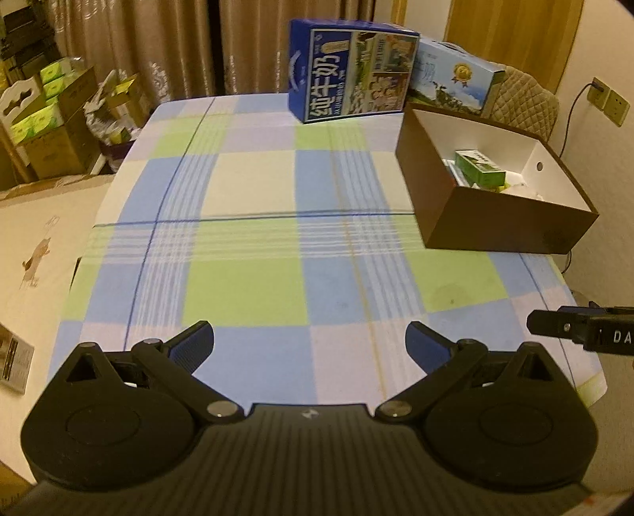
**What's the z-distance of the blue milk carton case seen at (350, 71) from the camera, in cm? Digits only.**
53.6

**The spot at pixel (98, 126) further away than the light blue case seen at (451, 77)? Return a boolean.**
true

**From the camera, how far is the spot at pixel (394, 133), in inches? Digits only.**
24.0

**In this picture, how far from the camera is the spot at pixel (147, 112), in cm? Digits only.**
101.5

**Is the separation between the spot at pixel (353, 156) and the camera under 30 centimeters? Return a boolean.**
false

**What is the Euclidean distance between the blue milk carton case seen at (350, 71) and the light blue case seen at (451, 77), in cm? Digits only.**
25.0

